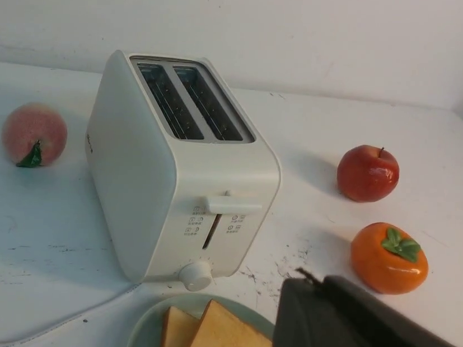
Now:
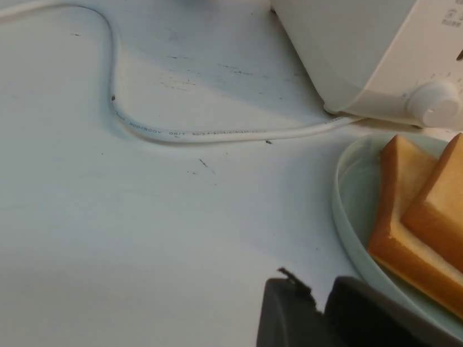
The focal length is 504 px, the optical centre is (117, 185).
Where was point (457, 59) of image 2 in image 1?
[203, 248]
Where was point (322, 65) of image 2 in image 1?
[121, 246]
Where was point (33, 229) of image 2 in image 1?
out of view
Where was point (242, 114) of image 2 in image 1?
[65, 297]
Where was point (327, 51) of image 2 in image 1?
[123, 237]
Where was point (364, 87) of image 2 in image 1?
[146, 272]
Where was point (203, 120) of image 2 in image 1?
[34, 313]
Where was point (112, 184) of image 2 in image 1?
out of view
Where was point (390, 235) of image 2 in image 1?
out of view
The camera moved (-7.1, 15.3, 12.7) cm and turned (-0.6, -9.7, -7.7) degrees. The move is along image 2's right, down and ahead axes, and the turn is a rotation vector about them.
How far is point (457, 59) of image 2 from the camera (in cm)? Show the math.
Same point in image 1: (203, 248)
Lens distortion: small
Without the rotation = (203, 248) rotated by (0.6, 9.7, 7.7) degrees = (284, 263)
Disparity in y = 263 - 59 = 204 px
Pixels from centre = 263 - 185 = 78 px
Depth = (focal length * move down - pixels from centre * move ahead) / disparity = (504 * 15.3 - 78 * 12.7) / 204 = (7711.2 - 990.6) / 204 = 6720.6 / 204 = 32.9 cm
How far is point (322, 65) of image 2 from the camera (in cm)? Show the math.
Same point in image 1: (121, 246)
Lens distortion: small
Without the rotation = (121, 246) rotated by (0.6, 9.7, 7.7) degrees = (199, 247)
Disparity in y = 247 - 65 = 182 px
Pixels from centre = 247 - 185 = 62 px
Depth = (focal length * move down - pixels from centre * move ahead) / disparity = (504 * 15.3 - 62 * 12.7) / 182 = (7711.2 - 787.4) / 182 = 6923.8 / 182 = 38.0 cm
